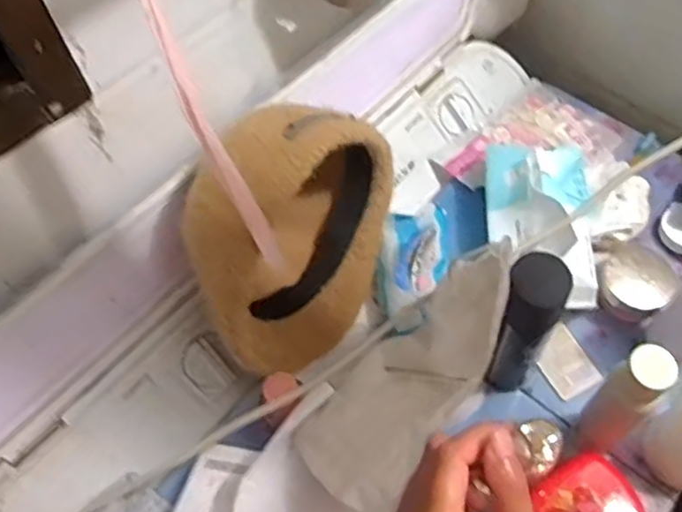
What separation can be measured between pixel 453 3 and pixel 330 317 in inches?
16.35

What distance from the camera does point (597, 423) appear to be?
0.610 meters

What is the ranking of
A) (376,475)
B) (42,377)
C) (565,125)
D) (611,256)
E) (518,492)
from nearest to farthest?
(518,492) < (376,475) < (42,377) < (611,256) < (565,125)

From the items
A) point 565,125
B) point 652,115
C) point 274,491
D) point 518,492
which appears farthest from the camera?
point 652,115

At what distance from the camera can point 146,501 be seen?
63.8cm

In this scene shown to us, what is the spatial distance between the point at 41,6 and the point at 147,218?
21.0cm

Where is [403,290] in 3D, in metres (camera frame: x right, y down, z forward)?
(0.063, 0.034, 0.675)

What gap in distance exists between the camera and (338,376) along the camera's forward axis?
1.990ft

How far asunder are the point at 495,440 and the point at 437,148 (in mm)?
536

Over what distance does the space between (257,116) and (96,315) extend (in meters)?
0.235

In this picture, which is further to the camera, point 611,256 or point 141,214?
point 611,256

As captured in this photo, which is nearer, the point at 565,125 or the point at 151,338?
the point at 151,338

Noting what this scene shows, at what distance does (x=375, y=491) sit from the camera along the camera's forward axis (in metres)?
0.478

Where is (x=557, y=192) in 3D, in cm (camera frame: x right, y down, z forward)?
(23.0, -6.8, 70.2)

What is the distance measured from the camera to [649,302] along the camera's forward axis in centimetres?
69.1

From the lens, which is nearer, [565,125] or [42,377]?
[42,377]

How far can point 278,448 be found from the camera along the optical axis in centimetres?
57.9

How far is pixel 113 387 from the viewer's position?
0.664 meters

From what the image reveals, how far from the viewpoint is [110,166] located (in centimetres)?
60.6

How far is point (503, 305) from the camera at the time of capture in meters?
0.507

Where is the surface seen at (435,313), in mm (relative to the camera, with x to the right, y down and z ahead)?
(77, 46, 547)

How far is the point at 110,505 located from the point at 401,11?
559 mm

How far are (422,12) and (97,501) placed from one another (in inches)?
23.44
